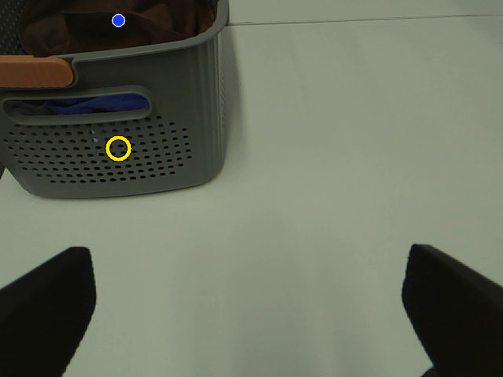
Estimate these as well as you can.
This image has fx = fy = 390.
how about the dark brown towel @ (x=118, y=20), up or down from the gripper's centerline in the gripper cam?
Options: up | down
up
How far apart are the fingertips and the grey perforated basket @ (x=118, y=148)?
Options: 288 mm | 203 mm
288 mm
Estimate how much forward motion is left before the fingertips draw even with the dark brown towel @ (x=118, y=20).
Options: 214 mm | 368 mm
368 mm
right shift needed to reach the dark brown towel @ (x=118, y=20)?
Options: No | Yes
No
